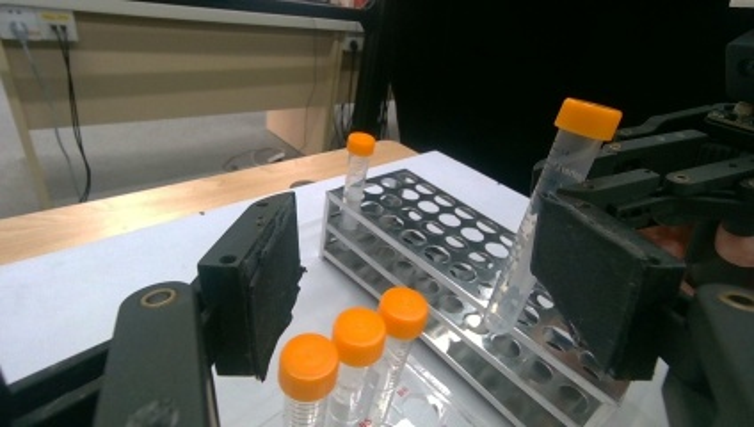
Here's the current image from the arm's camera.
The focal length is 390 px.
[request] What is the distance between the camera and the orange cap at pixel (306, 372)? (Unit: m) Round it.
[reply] 0.13 m
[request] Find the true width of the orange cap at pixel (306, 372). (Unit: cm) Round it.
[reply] 2 cm
